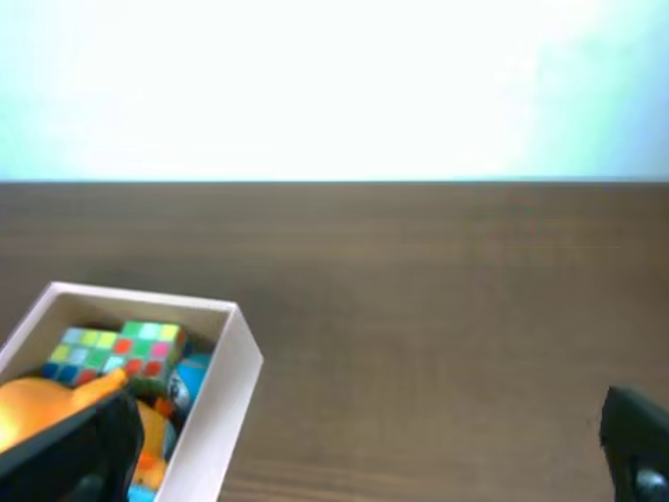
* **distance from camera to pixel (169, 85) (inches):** 22.5
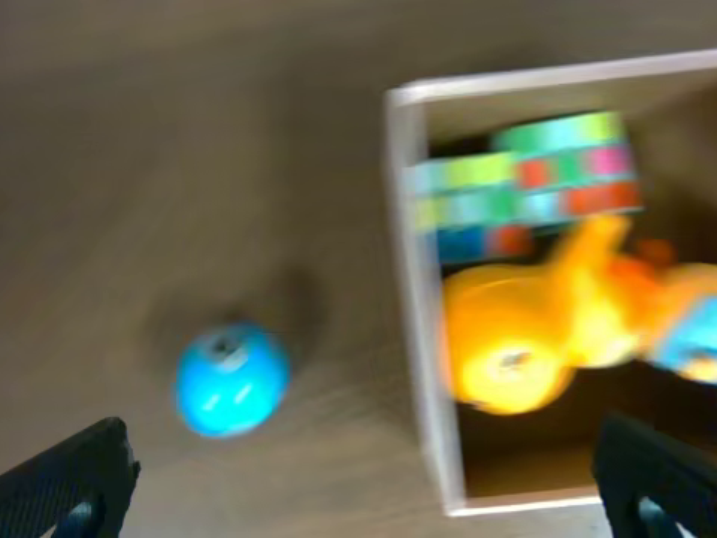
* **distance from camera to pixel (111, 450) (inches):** 3.5
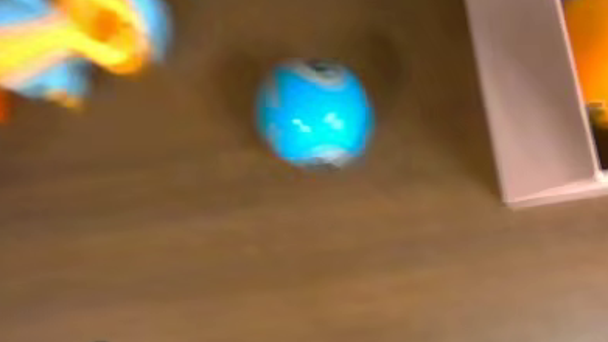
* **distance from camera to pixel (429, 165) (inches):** 12.3
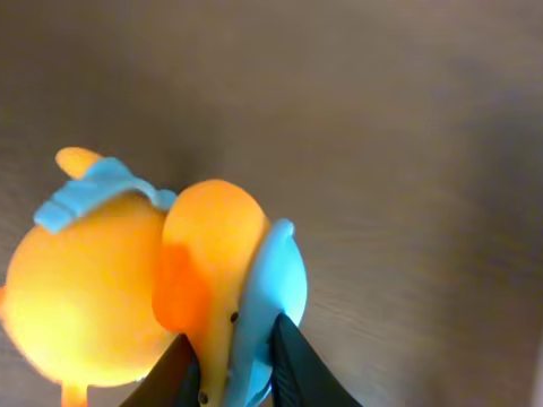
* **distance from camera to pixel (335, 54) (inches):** 7.5
